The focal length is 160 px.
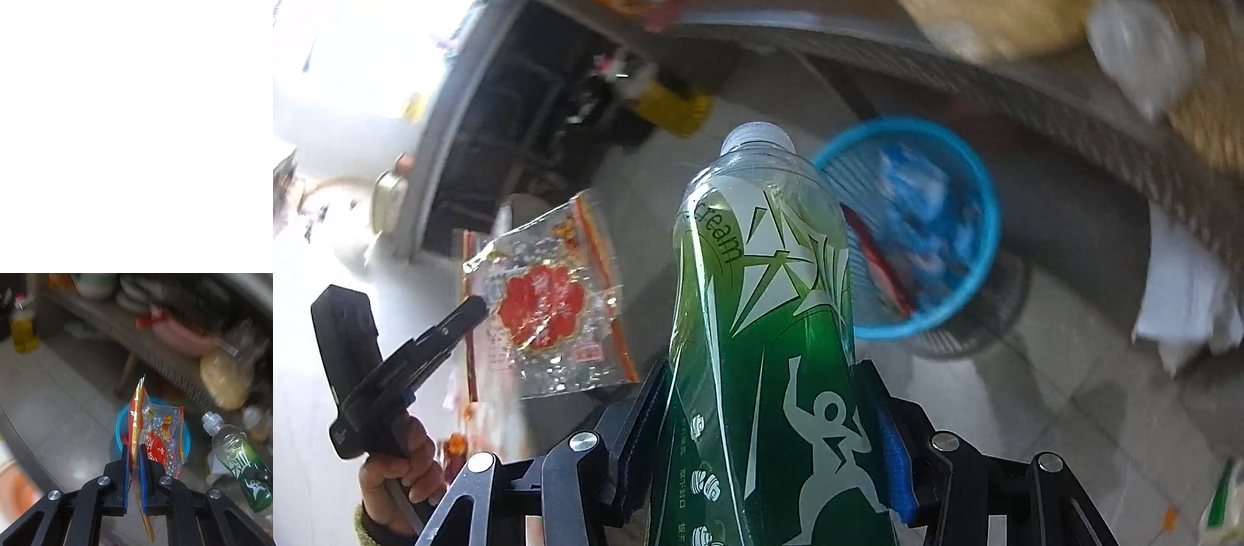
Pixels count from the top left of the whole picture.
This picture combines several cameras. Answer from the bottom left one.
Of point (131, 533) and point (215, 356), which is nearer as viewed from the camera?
point (215, 356)

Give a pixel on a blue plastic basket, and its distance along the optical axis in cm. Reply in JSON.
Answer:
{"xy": [119, 424], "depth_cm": 47.9}

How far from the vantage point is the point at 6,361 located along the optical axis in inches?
24.63

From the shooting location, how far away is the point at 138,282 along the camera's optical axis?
458 mm

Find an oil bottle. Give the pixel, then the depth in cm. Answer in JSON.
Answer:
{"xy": [23, 332], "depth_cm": 59.0}

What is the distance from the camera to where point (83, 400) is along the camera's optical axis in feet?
2.22

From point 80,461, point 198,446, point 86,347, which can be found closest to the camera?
point 80,461

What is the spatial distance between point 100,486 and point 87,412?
2.029 feet

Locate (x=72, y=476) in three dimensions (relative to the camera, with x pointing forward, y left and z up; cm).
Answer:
(51.4, 23.4, -24.6)

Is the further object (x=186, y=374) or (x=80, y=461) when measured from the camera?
(x=80, y=461)

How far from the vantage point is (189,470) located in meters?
0.67

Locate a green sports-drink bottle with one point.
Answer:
(242,460)

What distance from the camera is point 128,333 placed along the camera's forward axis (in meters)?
0.44

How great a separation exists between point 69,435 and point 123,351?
0.59m

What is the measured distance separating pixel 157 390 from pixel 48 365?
0.58 meters

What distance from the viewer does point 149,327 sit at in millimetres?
481

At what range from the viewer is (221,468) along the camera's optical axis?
1.834 feet

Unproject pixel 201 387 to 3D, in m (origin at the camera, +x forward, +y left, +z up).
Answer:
(0.417, -0.182, 0.061)

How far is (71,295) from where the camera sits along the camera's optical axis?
1.553 feet

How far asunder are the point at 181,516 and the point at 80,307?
0.63m

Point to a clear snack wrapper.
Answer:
(157, 435)

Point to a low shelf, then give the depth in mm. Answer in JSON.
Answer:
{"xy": [121, 324], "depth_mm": 450}
